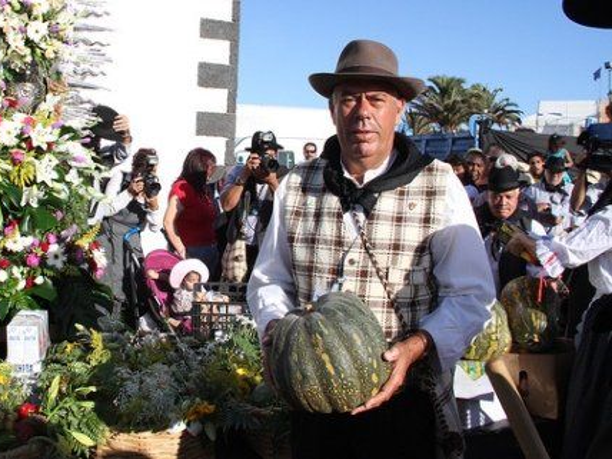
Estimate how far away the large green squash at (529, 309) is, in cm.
459.4
